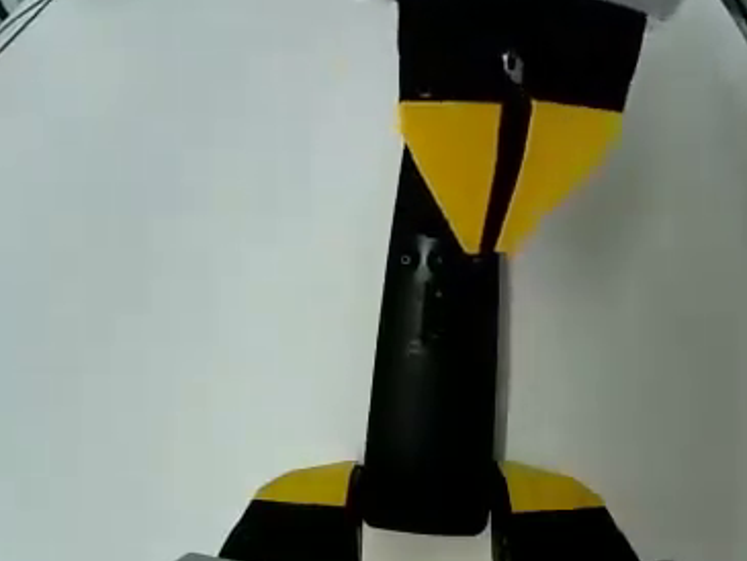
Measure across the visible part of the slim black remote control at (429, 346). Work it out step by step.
Real span: about 3.6 cm
Edge pixels: (377, 342), (494, 351)
Span in pixels = sqrt((494 - 377)^2 + (351 - 342)^2) = 117 px
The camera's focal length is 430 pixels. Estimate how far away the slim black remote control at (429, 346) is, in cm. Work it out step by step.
Depth = focal length * real span / span in pixels = 430 * 3.6 / 117 = 13.2 cm
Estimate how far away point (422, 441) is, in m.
0.12
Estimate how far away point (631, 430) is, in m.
0.12
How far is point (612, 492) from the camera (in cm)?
11.6
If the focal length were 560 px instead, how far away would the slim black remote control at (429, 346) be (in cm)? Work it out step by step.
Depth = focal length * real span / span in pixels = 560 * 3.6 / 117 = 17.2 cm
